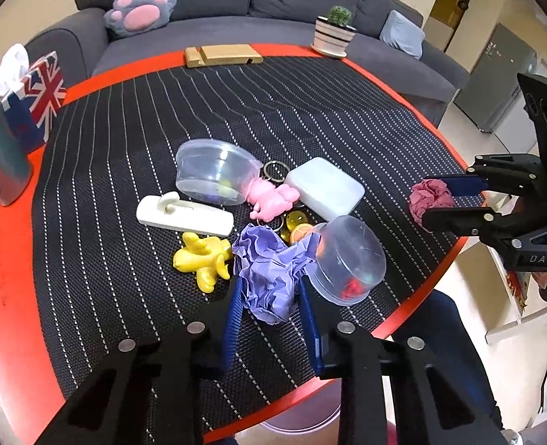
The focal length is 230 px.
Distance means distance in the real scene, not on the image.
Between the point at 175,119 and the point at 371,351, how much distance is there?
0.257 metres

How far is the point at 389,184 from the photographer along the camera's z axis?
0.730 ft

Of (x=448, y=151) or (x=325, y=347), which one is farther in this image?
(x=448, y=151)

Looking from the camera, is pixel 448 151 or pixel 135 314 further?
pixel 448 151

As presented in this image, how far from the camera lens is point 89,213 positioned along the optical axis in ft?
0.478

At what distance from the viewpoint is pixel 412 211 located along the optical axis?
14.4 centimetres

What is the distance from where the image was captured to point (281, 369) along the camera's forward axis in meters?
0.120

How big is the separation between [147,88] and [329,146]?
0.255 m

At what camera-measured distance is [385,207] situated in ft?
0.670

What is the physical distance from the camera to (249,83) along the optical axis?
283mm

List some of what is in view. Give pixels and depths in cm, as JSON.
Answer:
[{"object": "black striped mat", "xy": [117, 273], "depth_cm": 13.0}, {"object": "purple paper wad", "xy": [267, 269], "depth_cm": 11.7}, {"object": "pale purple bin", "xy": [297, 422], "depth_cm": 32.0}]

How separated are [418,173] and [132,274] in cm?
31.8

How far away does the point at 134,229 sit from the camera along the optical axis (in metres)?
0.149

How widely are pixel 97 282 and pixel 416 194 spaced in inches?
9.29

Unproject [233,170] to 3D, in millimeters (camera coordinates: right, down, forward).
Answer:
(-24, -31, 135)

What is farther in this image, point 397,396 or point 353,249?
point 353,249

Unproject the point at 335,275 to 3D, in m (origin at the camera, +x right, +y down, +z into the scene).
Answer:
(0.036, 0.031, 0.130)

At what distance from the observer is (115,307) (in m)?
0.119
